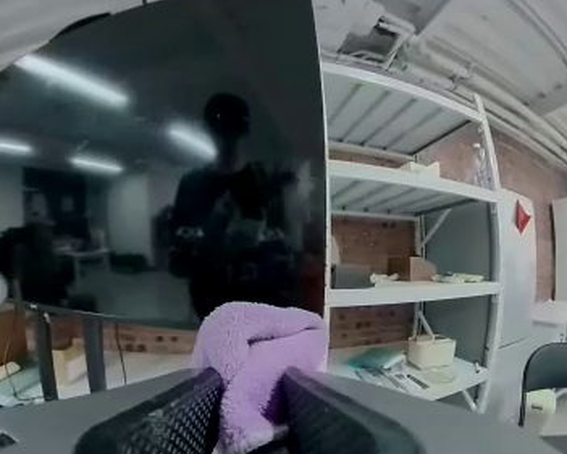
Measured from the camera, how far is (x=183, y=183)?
40.1cm

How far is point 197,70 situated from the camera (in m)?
0.41

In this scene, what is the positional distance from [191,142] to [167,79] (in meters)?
0.16

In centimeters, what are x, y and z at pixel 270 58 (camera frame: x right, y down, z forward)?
(-1.7, -31.7, 41.4)

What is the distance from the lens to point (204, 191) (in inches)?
15.73

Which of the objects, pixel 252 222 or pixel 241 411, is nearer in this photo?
pixel 241 411

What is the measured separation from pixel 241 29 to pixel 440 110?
114.1cm

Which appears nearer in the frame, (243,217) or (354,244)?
(243,217)

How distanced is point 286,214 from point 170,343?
1.30 metres

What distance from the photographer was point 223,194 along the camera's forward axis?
15.70 inches

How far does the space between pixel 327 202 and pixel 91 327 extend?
66.9cm

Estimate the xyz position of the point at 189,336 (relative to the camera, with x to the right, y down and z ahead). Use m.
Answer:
(-0.554, 0.663, 1.302)

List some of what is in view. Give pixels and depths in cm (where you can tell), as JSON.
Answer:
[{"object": "cloth", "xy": [249, 357], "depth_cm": 9.6}, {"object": "TV screen", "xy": [149, 155]}]

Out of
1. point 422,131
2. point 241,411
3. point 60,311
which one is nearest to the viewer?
point 241,411

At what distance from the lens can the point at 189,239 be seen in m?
0.39

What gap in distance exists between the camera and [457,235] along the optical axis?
1.34m

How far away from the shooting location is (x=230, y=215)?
39.6 centimetres

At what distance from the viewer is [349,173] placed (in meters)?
0.83
